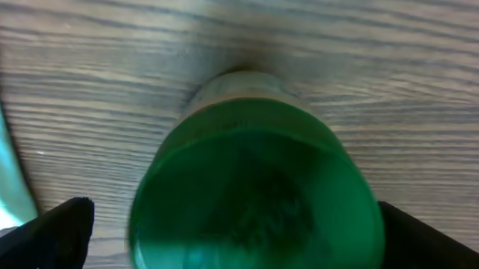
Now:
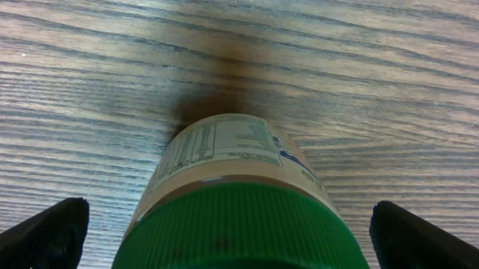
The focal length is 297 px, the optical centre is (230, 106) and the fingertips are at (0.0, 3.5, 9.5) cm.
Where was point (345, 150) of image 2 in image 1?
[347, 106]
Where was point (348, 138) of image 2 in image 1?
[350, 95]
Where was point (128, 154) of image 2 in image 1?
[155, 112]
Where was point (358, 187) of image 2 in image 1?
[360, 141]
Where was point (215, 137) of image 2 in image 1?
[229, 84]
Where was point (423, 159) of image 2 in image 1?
[421, 114]
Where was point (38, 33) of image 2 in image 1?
[80, 7]
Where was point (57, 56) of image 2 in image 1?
[95, 26]
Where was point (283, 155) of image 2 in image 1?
[286, 92]
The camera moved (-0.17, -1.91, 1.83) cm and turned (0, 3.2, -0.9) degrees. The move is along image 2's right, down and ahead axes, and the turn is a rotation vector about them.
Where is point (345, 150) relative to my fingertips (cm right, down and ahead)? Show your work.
Match in image 1: (347, 106)
Lens distortion: small
With the camera's turn undone = (347, 106) rotated by (0, -3.2, 0.9) degrees = (328, 108)
Shift in y = 108 - 150 = -42 px
Pixels from centre = 108 - 106 = 2 px
Depth = (focal length * move down - pixels from centre * move ahead) / shift = (297 * (-1.91) - 2 * 1.83) / (-42) = (-567.27 - 3.66) / (-42) = -570.93 / (-42) = 13.6 cm
Right of the camera = (x - centre x) * depth / focal length = (345 - 230) * 13.6 / 297 = 5.3 cm
Down from the camera = (y - centre y) * depth / focal length = (150 - 106) * 13.6 / 297 = 2.0 cm
Offset = (right, down, depth) - fingertips = (5.3, 2.0, 13.6) - (0.0, 3.5, 9.5) = (5.3, -1.5, 4.1) cm
If I closed now, would that point be between the fingertips? no
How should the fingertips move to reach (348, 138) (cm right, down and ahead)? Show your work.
Match in image 1: (350, 95)
Lens distortion: small
With the camera's turn undone = (350, 95) rotated by (0, -3.2, 0.9) degrees = (331, 97)
Shift in y = 97 - 138 = -41 px
Pixels from centre = 97 - 106 = -9 px
Depth = (focal length * move down - pixels from centre * move ahead) / shift = (297 * (-1.91) - (-9) * 1.83) / (-41) = (-567.27 - (-16.47)) / (-41) = -550.8 / (-41) = 13.4 cm
Right of the camera = (x - centre x) * depth / focal length = (348 - 230) * 13.4 / 297 = 5.3 cm
Down from the camera = (y - centre y) * depth / focal length = (138 - 106) * 13.4 / 297 = 1.4 cm
Offset = (right, down, depth) - fingertips = (5.3, 1.4, 13.4) - (0.0, 3.5, 9.5) = (5.3, -2.1, 3.9) cm
If I closed now, would that point be between the fingertips? no
